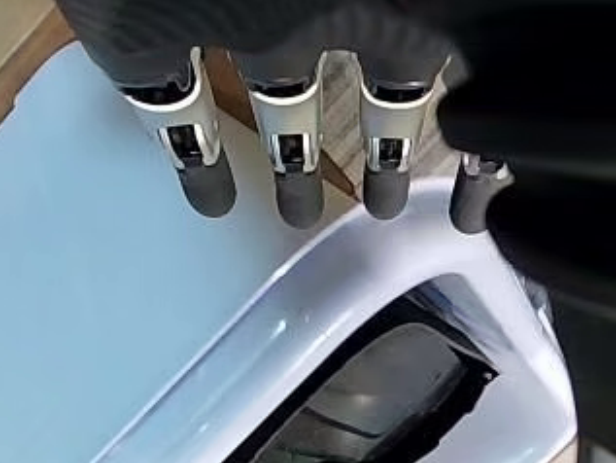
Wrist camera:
Input: Between pixel (449, 111) and pixel (426, 271), how much farther out is the latter?
A) 3 centimeters
B) 8 centimeters
C) 5 centimeters
D) 14 centimeters
Output: D
Input: Would you say pixel (424, 183) sits under 10 centimeters away from the camera?
A) Yes
B) No
Output: B
Input: How far are pixel (278, 30) and pixel (424, 183) from each other?
A) 14 centimeters
B) 8 centimeters
Output: A
Input: For this image, determine the depth of pixel (199, 137).
A) 9 centimeters
B) 5 centimeters
C) 3 centimeters
D) 14 centimeters
Output: D
Input: Where along the depth axis is pixel (308, 442), counting from the camera?
A) 37 centimeters
B) 62 centimeters
Output: A
Input: Between pixel (512, 419) and pixel (426, 271), what's the distance?
A) 33 centimeters
B) 10 centimeters
C) 59 centimeters
D) 18 centimeters
Output: A
